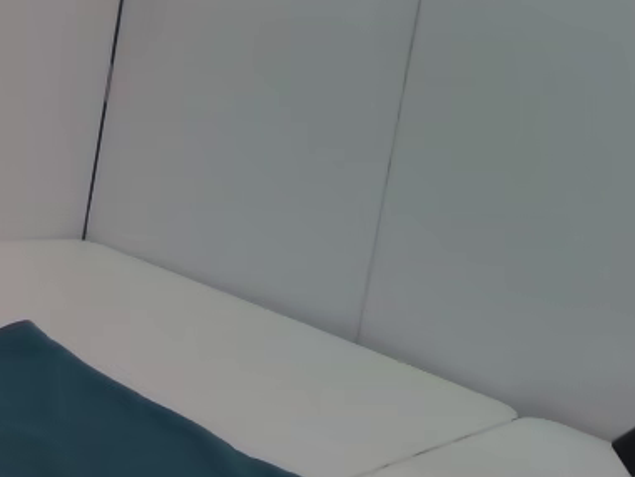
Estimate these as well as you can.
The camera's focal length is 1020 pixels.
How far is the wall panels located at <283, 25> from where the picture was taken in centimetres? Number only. 103.1
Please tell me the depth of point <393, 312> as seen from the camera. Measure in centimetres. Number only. 96.2
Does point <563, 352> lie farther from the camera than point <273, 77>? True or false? False.
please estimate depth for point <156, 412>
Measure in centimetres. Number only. 68.6
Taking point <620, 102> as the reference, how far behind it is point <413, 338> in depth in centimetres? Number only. 12.9
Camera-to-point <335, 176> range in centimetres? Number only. 100.0
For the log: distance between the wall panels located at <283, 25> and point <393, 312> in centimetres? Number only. 31.3
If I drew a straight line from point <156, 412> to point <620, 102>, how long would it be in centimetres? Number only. 44.1
